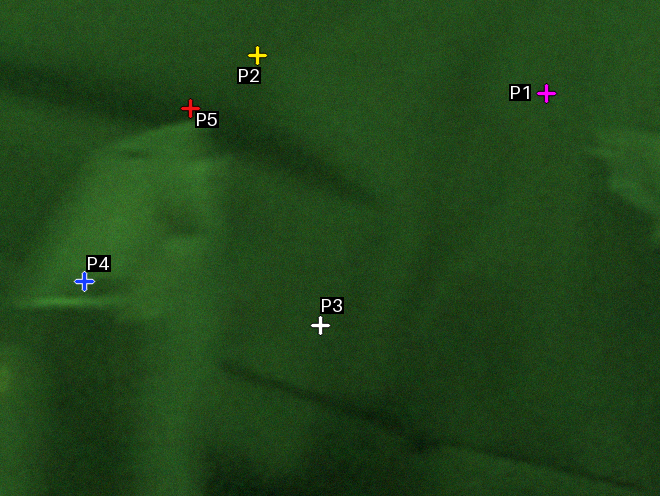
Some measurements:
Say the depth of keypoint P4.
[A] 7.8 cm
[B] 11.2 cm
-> [A] 7.8 cm
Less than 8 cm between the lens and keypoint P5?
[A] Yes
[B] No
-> [B] No
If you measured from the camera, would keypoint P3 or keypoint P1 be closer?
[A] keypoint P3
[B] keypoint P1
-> [A] keypoint P3
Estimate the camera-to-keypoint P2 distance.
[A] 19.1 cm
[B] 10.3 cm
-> [A] 19.1 cm
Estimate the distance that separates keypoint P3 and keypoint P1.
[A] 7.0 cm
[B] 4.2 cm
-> [A] 7.0 cm
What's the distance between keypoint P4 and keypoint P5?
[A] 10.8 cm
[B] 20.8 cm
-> [A] 10.8 cm
